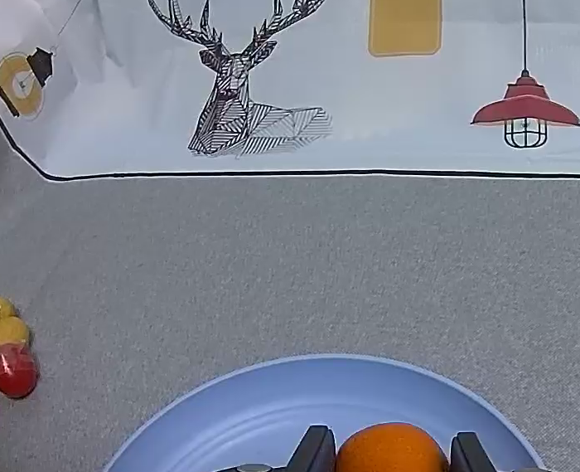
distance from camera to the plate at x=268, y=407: 11.2 inches
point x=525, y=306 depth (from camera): 12.3 inches
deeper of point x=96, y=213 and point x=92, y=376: Point x=96, y=213
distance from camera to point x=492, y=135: 17.2 inches
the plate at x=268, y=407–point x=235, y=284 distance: 4.3 inches
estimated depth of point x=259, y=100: 20.9 inches
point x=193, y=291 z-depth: 15.1 inches
